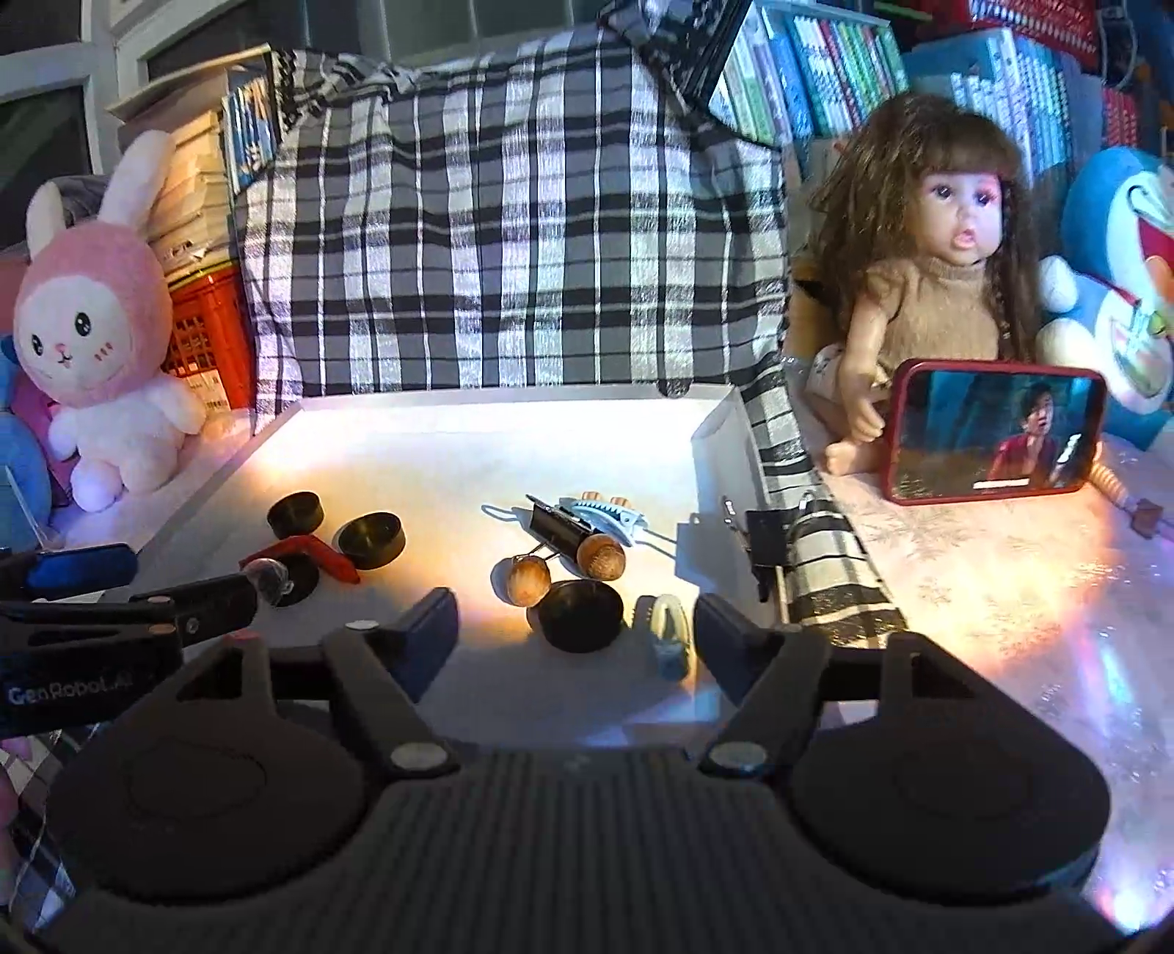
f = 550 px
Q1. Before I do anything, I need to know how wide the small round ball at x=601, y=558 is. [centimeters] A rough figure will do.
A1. Something like 2 centimeters.

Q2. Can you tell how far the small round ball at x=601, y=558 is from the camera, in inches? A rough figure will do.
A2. That's 9 inches.

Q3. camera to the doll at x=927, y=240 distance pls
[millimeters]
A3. Somewhere near 253 millimeters.

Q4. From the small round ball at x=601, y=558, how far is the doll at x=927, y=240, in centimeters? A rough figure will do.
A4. It comes to 26 centimeters.

